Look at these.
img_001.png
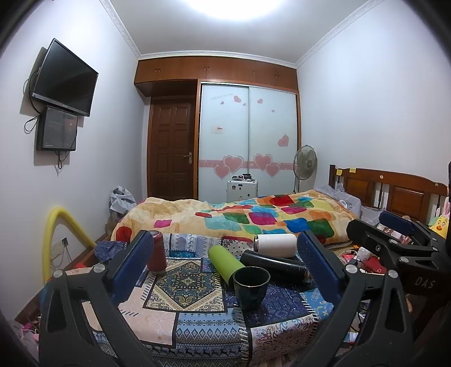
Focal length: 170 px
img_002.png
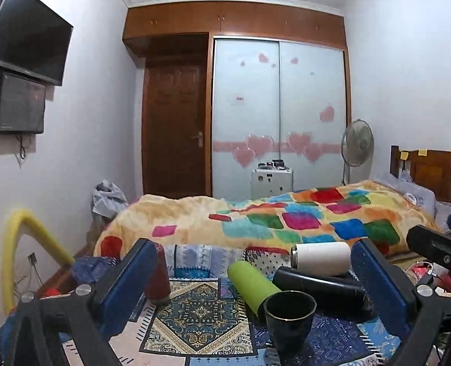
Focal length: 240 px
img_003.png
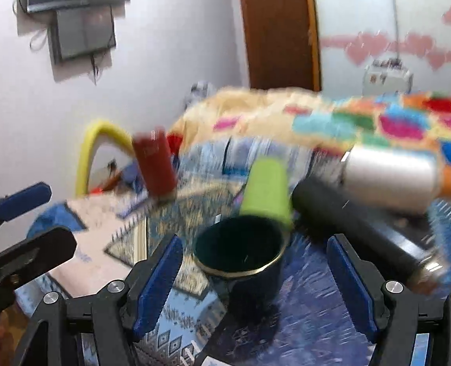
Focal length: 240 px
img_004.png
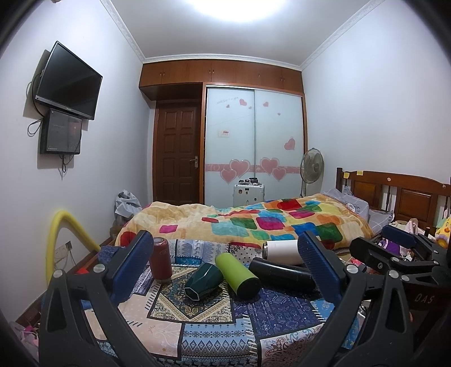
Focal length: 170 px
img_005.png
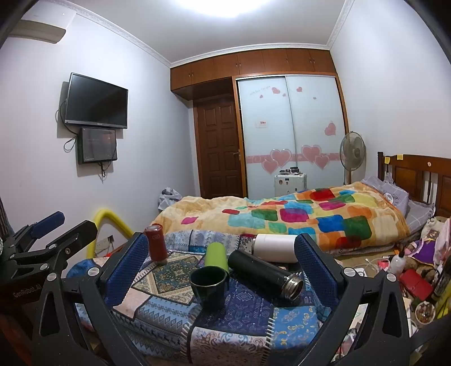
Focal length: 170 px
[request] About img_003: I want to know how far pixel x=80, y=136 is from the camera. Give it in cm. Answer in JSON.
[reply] {"value_cm": 119.8}
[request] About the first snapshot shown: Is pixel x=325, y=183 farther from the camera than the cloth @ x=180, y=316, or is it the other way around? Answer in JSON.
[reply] {"value": "pixel x=325, y=183"}
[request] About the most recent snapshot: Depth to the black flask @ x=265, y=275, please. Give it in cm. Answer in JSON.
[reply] {"value_cm": 34.1}
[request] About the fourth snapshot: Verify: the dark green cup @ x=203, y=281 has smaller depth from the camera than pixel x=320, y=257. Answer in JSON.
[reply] {"value": false}
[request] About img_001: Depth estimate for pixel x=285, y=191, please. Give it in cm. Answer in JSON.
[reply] {"value_cm": 249.4}
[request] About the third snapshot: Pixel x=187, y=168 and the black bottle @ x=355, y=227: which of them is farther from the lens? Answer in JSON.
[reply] {"value": "pixel x=187, y=168"}
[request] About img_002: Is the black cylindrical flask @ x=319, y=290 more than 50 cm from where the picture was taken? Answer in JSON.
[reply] {"value": false}
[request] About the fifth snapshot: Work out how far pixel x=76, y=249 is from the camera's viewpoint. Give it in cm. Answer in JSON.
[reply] {"value_cm": 9.6}
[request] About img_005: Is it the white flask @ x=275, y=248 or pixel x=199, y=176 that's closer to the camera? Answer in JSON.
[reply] {"value": "white flask @ x=275, y=248"}
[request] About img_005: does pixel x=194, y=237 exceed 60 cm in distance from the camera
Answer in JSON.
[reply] {"value": true}
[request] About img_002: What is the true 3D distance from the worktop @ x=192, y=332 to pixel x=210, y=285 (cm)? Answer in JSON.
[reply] {"value_cm": 16.7}
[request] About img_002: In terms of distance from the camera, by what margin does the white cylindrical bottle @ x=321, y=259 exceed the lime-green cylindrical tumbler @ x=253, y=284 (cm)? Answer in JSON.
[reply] {"value_cm": 6.3}
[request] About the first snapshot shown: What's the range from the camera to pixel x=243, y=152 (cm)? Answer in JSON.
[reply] {"value_cm": 240.1}
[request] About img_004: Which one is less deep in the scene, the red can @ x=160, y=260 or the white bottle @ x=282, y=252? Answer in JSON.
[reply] {"value": "red can"}
